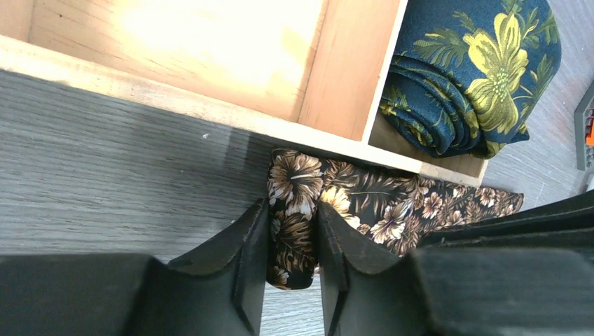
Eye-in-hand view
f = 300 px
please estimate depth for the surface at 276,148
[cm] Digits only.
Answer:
13
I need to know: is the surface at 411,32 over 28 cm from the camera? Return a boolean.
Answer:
false
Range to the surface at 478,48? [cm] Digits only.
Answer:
12
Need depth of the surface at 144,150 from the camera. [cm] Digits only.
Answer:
12
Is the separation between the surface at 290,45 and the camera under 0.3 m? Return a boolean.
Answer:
true
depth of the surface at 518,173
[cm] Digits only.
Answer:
34
